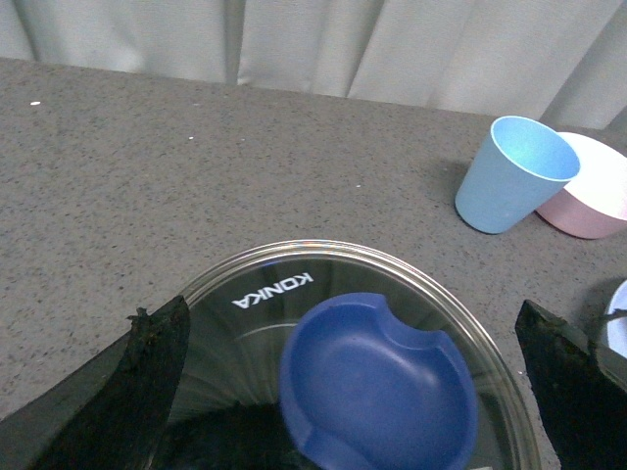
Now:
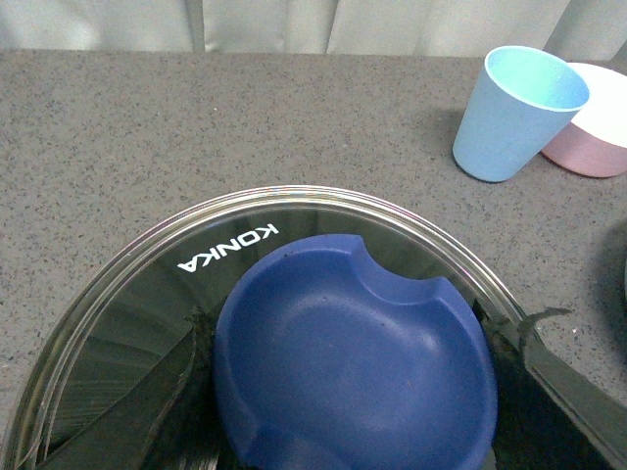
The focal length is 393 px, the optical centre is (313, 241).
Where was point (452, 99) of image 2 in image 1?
[457, 152]
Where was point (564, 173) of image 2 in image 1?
[554, 231]
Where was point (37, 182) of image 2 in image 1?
[78, 192]
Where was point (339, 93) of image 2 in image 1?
[356, 136]
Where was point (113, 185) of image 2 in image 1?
[146, 202]
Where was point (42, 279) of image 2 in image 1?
[77, 283]
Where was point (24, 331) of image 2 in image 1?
[59, 330]
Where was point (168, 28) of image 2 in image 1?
[206, 61]
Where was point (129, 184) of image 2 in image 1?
[161, 203]
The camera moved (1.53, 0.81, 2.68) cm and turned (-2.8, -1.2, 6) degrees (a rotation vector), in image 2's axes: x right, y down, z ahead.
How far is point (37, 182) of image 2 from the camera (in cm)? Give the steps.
In image 1: (78, 192)
Lens distortion: small
Without the rotation = (78, 192) rotated by (2.8, 1.2, -6) degrees = (83, 197)
Parallax in x = 83 - 37 = 46 px
Pixels from centre = 83 - 313 = -230 px
Depth = (focal length * move right - pixels from centre * move ahead) / parallax = (393 * 1.53 - (-230) * 2.68) / 46 = (601.29 - (-616.4)) / 46 = 1217.69 / 46 = 26.5 cm
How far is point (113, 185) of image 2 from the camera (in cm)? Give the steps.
In image 1: (146, 202)
Lens distortion: small
Without the rotation = (146, 202) rotated by (2.8, 1.2, -6) degrees = (151, 200)
Parallax in x = 151 - 113 = 38 px
Pixels from centre = 151 - 313 = -162 px
Depth = (focal length * move right - pixels from centre * move ahead) / parallax = (393 * 1.53 - (-162) * 2.68) / 38 = (601.29 - (-434.16)) / 38 = 1035.45 / 38 = 27.2 cm
